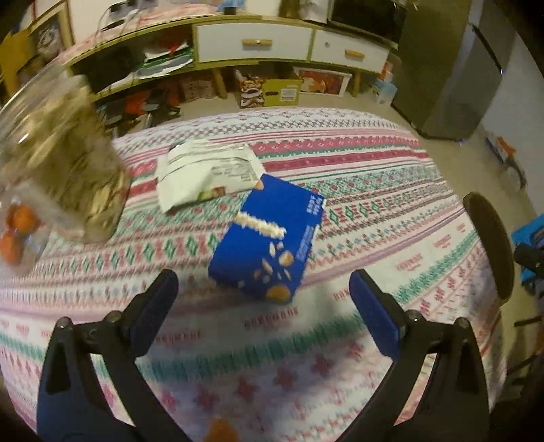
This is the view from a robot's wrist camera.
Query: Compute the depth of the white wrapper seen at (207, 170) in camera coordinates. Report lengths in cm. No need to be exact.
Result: The depth is 17 centimetres.
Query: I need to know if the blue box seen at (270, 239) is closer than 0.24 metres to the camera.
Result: Yep.
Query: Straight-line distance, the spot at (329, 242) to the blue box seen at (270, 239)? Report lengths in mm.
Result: 58 millimetres or so.
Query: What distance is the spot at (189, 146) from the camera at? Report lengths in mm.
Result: 183 millimetres, roughly.
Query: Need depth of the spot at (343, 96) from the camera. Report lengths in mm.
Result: 984 millimetres or so.
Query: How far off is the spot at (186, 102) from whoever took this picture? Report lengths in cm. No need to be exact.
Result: Roughly 83 centimetres from the viewpoint.
